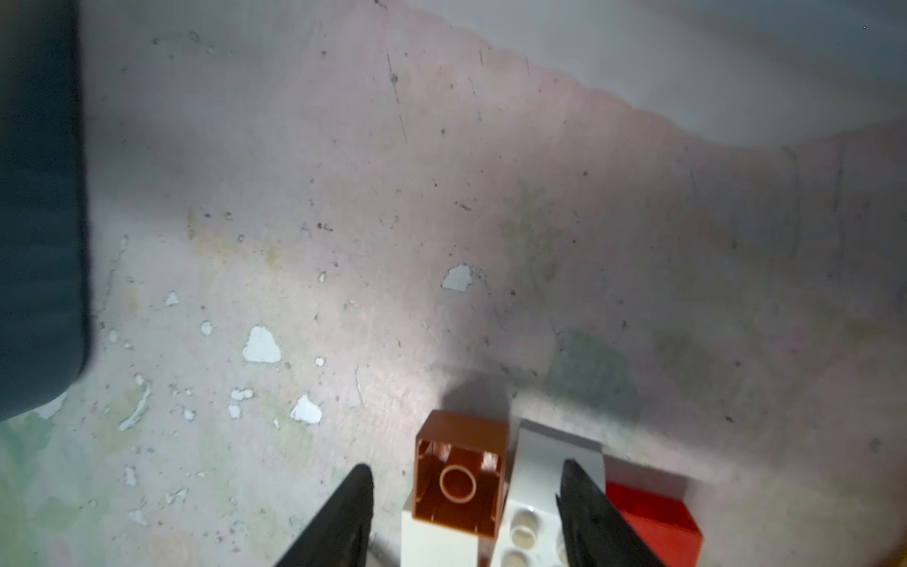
Prompt: How distant is the brown lego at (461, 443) from the gripper fingertips?
Response: ~1.5 cm

